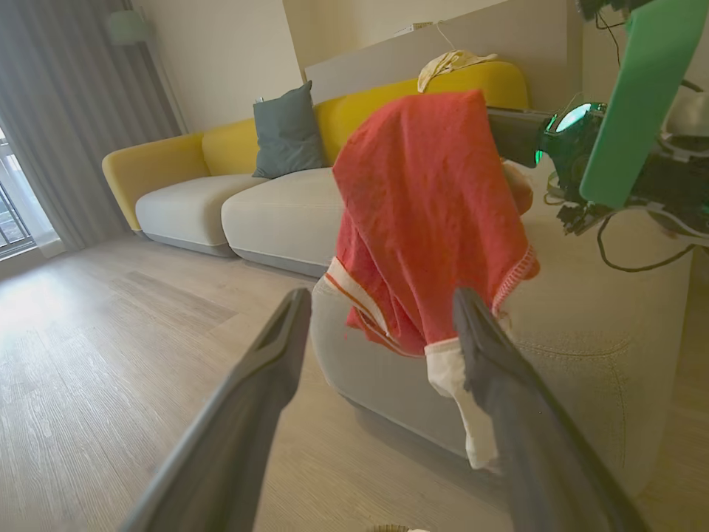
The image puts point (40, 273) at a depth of nine feet.
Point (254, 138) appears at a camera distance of seven feet.
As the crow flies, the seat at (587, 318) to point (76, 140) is twelve feet.
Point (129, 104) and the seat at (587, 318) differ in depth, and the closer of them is the seat at (587, 318).
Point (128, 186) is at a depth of eight feet.
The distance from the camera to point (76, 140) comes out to nine feet.
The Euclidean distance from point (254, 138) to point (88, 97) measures six feet.
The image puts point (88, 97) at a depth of ten feet.
